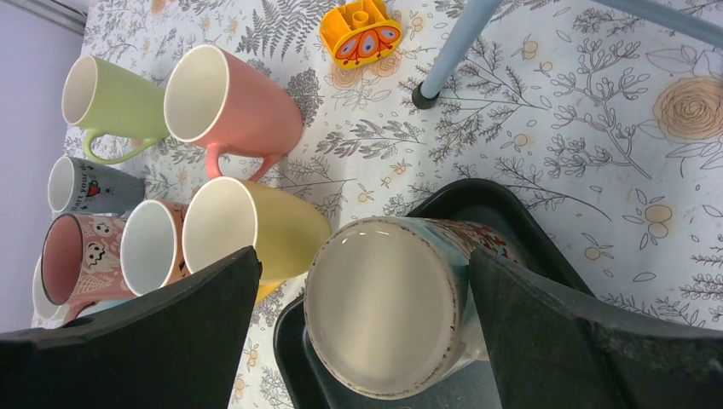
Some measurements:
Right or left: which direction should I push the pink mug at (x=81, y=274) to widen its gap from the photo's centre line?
Left.

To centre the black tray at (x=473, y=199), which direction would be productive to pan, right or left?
Right.

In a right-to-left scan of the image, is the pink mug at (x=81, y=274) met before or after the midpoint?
After.

